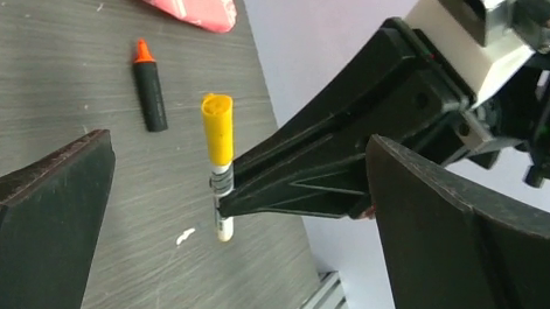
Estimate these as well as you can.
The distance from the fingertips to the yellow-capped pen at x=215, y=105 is 3 centimeters.
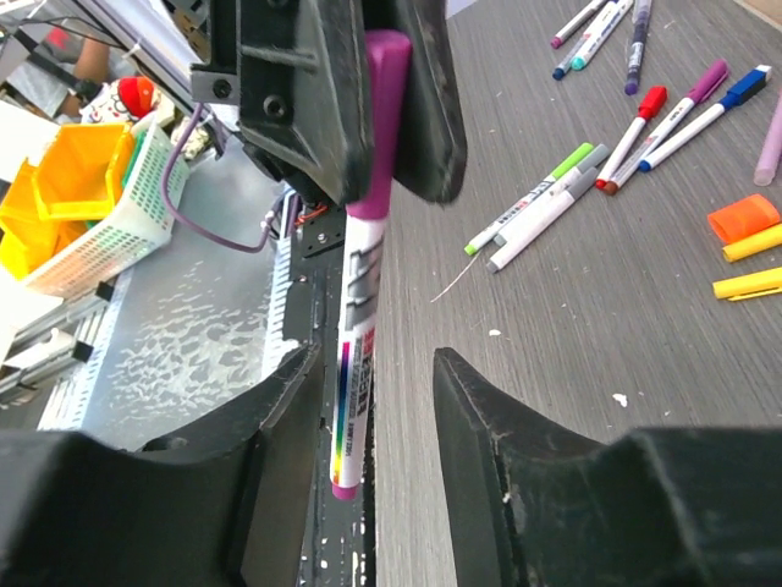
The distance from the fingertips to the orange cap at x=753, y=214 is 30 centimeters.
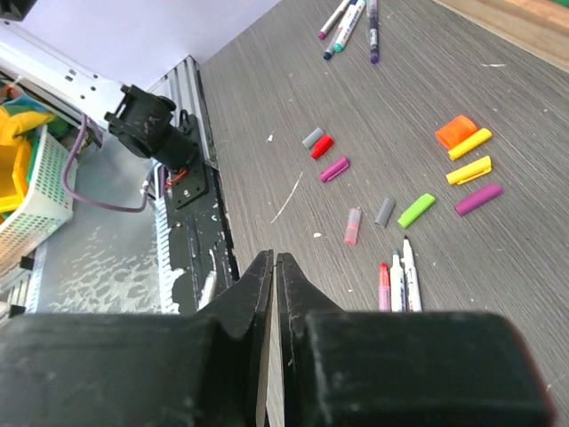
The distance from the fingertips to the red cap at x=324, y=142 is 32 centimeters.
